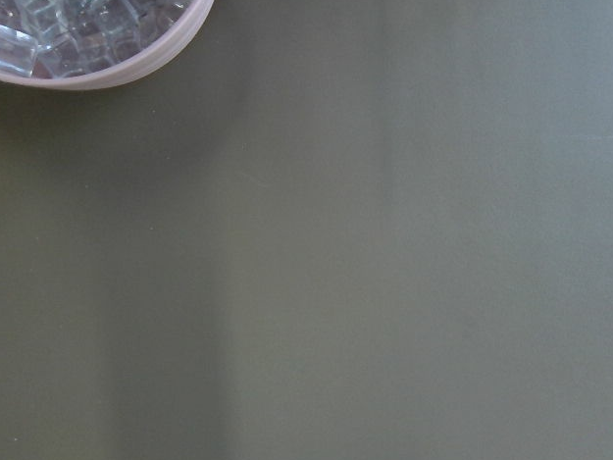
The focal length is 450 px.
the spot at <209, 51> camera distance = 33.9 centimeters
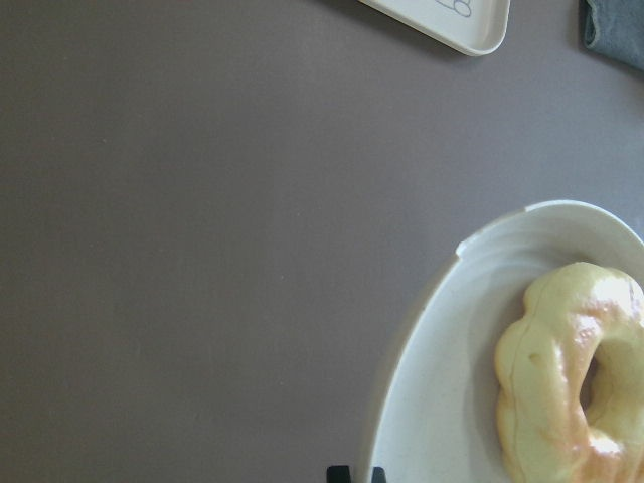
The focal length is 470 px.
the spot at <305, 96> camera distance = 31.7 centimeters
